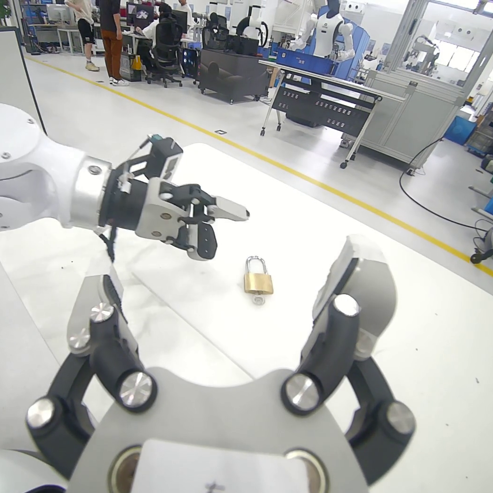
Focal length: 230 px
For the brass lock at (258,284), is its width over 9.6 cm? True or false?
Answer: false
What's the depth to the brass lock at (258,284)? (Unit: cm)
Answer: 36.0 cm
